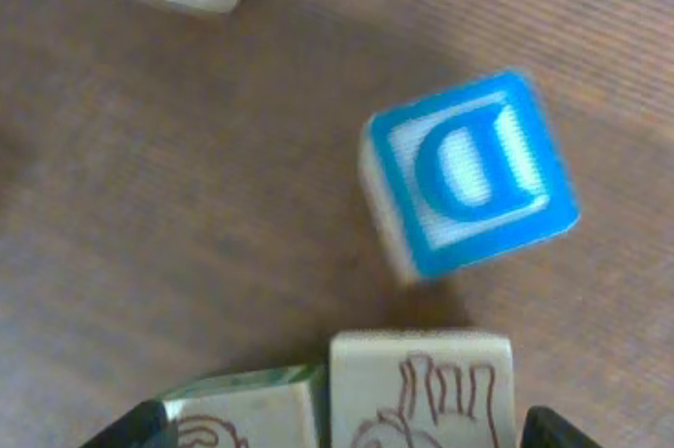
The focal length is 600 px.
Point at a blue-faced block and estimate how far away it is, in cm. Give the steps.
Position in the image: (471, 197)
Edge pixels: (436, 94), (492, 257)
Size in pixels = √((492 − 436)² + (257 − 94)²) = 172 px
True size ≈ 3.1 cm
Depth = focal length × true size ÷ size in pixels = 600 × 3.1 ÷ 172 = 10.8 cm
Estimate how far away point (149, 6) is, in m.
0.143
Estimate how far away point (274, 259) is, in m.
0.134
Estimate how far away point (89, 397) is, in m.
0.129
